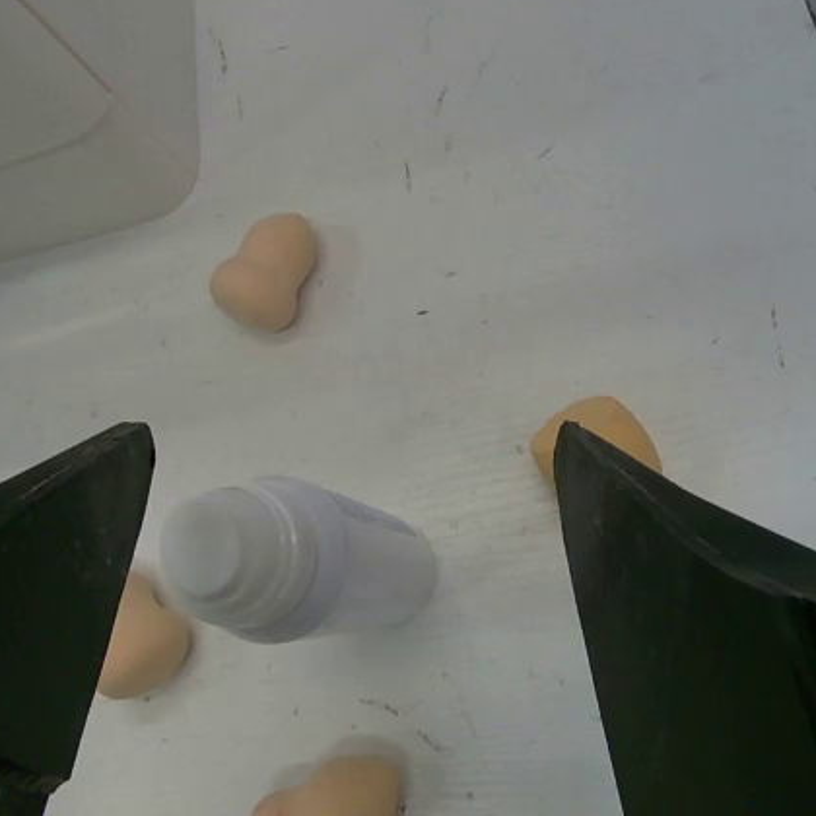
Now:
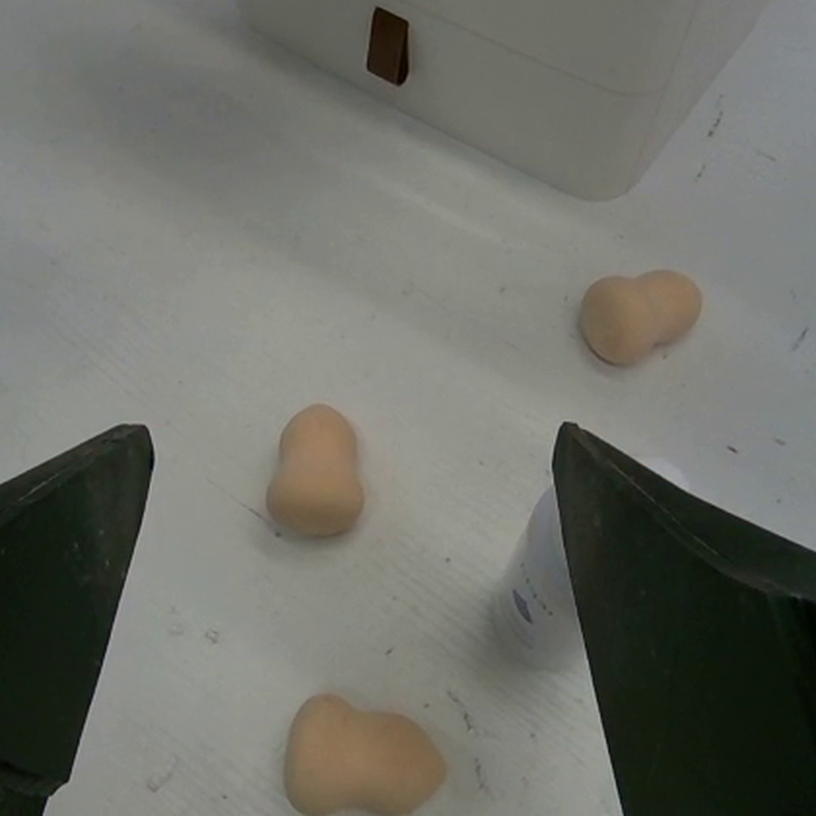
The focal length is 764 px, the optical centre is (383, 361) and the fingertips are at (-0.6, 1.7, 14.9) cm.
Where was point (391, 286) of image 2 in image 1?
[80, 419]
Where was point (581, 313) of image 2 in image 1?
[228, 312]
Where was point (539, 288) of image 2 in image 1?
[188, 316]
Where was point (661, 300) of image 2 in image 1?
[264, 253]
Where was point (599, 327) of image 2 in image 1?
[244, 314]
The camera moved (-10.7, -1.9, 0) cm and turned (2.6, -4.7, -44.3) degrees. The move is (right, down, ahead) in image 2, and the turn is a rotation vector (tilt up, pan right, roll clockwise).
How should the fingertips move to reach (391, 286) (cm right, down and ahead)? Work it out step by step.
Same point in image 1: (80, 419)
Lens distortion: small
Corrected for the turn = (80, 419) rotated by (-2.6, 4.7, 44.3) degrees = (177, 249)
Disparity in x = 177 − 391 = -214 px
Pixels from centre = 177 − 383 = -206 px
Depth = (focal length × move right − pixels from centre × move ahead) / disparity = (764 × (-10.7) − (-206) × 0) / (-214) = (-8174.8 − 0) / (-214) = -8174.8 / (-214) = 38.2 cm
Right of the camera = (x − centre x) × depth / focal length = (391 − 383) × 38.2 / 764 = 0.4 cm
Down from the camera = (y − centre y) × depth / focal length = (286 − 361) × 38.2 / 764 = -3.8 cm
From the fingertips = (right, down, depth) − fingertips = (0.4, -3.8, 38.2) − (-0.6, 1.7, 14.9) = (1.0, -5.5, 23.3) cm
Between the fingers? no
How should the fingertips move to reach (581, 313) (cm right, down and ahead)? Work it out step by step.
Same point in image 1: (228, 312)
Lens distortion: small
Corrected for the turn = (228, 312) rotated by (-2.6, 4.7, 44.3) degrees = (351, 274)
Disparity in x = 351 − 581 = -230 px
Pixels from centre = 351 − 383 = -32 px
Depth = (focal length × move right − pixels from centre × move ahead) / disparity = (764 × (-10.7) − (-32) × 0) / (-230) = (-8174.8 − 0) / (-230) = -8174.8 / (-230) = 35.5 cm
Right of the camera = (x − centre x) × depth / focal length = (581 − 383) × 35.5 / 764 = 9.2 cm
Down from the camera = (y − centre y) × depth / focal length = (313 − 361) × 35.5 / 764 = -2.2 cm
From the fingertips = (right, down, depth) − fingertips = (9.2, -2.2, 35.5) − (-0.6, 1.7, 14.9) = (9.8, -3.9, 20.6) cm
Between the fingers? no
